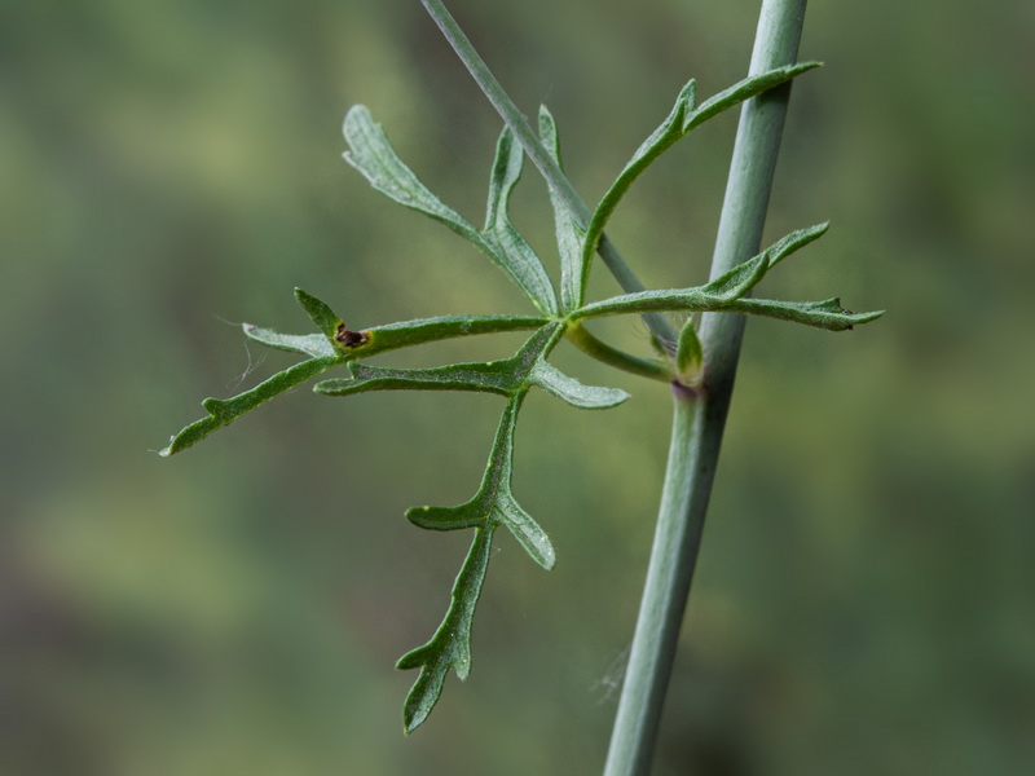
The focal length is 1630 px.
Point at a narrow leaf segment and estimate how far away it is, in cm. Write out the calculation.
Position in the image: (333, 356)
Edge pixels: (162, 452), (545, 320)
Size in the image = sqrt((545 - 162)^2 + (452 - 320)^2) = 405 px
Actual size: about 2.6 cm
Distance from the camera = focal length * actual size / size in the image = 1630 * 2.6 / 405 = 10.5 cm
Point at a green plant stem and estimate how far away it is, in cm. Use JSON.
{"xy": [617, 355], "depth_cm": 10.7}
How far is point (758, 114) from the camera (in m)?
0.104
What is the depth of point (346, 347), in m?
0.105
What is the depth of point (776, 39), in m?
0.104
